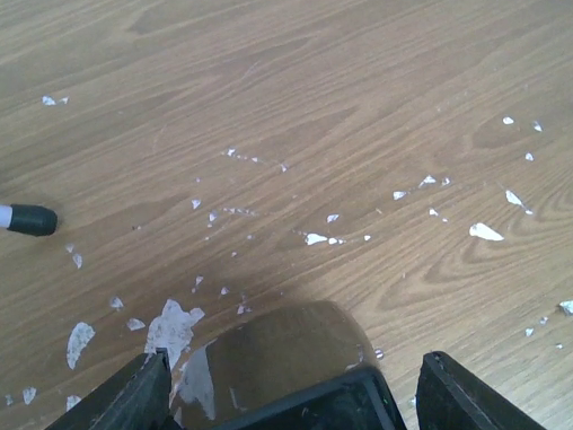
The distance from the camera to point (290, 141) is 318 mm.
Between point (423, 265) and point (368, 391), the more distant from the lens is point (423, 265).
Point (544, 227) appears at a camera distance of 299 mm.
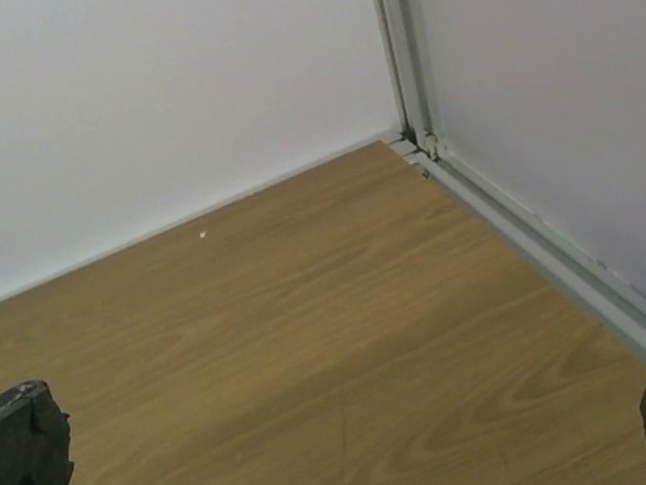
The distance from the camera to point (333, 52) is 535 mm.
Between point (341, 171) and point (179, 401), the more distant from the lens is point (341, 171).
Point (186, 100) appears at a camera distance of 510 mm.
